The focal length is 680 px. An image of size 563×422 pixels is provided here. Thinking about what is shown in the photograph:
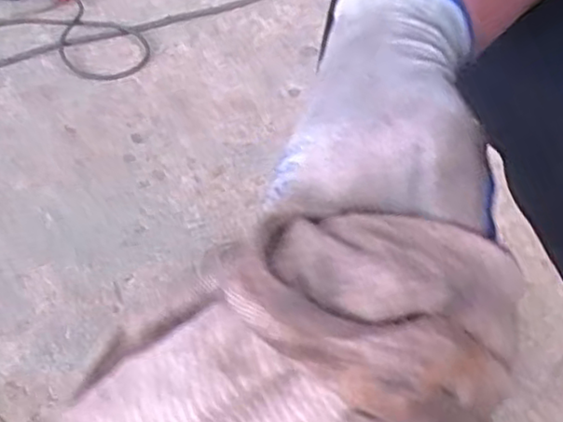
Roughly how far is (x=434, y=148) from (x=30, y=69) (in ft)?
3.150

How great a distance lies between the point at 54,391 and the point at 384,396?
1.919 feet

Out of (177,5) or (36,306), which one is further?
(177,5)

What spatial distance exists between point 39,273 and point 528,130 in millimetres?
613

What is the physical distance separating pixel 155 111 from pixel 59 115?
0.140m

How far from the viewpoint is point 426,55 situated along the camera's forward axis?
0.276 metres

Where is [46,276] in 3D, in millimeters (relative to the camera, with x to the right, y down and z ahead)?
(-285, 79, 810)

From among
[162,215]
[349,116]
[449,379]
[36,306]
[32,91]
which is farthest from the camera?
[32,91]

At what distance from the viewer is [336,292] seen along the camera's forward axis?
208mm

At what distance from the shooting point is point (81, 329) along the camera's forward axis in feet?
2.488

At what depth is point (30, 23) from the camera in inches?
45.96

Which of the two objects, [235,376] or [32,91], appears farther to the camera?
[32,91]

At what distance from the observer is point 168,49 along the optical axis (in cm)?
111.8

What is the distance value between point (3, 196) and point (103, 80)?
26.4cm

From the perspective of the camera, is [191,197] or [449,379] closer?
[449,379]

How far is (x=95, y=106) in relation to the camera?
3.351 ft

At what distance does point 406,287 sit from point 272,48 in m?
0.980

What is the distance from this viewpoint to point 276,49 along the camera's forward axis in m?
1.138

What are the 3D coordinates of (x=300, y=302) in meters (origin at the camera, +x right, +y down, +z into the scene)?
(0.006, 0.027, 0.200)

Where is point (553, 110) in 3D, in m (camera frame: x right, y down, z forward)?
(0.149, -0.055, 0.388)

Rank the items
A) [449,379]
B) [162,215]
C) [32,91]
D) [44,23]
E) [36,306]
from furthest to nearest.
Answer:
[44,23] > [32,91] > [162,215] > [36,306] > [449,379]

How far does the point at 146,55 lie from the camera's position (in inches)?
43.46

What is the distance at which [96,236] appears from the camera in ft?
2.799
